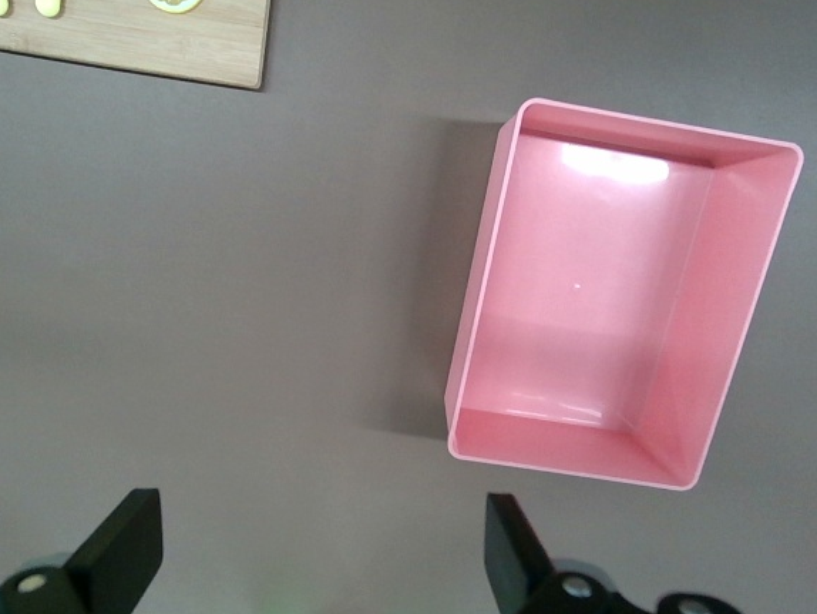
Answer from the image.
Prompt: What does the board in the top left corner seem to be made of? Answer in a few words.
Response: Light wood or bamboo

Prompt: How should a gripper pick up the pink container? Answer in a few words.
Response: Pinch one wall at the rim

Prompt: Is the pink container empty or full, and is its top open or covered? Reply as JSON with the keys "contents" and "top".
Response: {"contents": "empty", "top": "open"}

Prompt: The gripper tips — how far from the bin located at (x=476, y=314)? Use inches.
Response: About 13.7 inches

